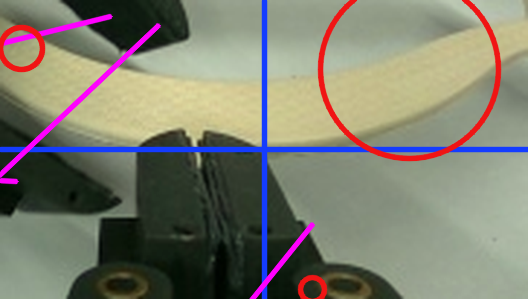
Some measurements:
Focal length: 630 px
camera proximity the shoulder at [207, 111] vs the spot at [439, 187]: shoulder at [207, 111]
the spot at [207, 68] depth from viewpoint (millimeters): 173
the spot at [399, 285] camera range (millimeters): 152
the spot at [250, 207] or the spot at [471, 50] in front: spot at [250, 207]
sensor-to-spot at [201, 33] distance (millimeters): 178
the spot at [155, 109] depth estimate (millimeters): 108
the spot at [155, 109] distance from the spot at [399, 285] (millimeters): 76
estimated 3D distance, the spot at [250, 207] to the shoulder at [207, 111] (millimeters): 33
